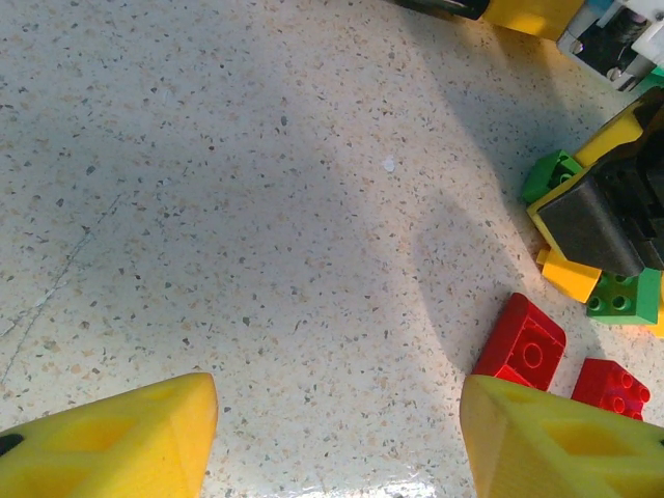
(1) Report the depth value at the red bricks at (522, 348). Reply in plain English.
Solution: Close to 215 millimeters.
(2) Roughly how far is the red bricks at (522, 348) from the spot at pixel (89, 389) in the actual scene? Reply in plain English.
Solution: roughly 208 millimeters
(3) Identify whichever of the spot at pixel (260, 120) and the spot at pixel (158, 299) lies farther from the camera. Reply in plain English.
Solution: The spot at pixel (260, 120), it's more distant.
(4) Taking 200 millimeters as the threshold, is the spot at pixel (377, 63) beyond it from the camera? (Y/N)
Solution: Y
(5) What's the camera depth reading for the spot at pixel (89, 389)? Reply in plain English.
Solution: Maybe 164 millimeters.
